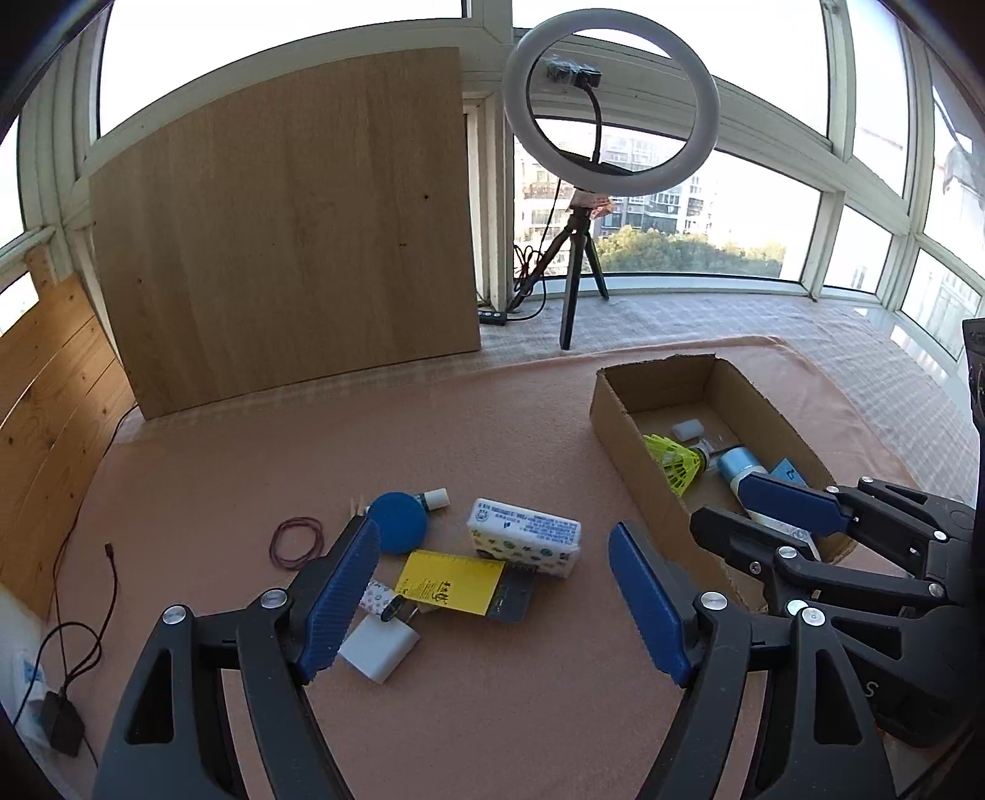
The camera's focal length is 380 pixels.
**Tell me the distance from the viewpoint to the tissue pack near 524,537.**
0.237 m

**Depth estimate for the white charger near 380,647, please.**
0.207 m

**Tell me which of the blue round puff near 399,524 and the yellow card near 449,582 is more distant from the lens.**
the blue round puff

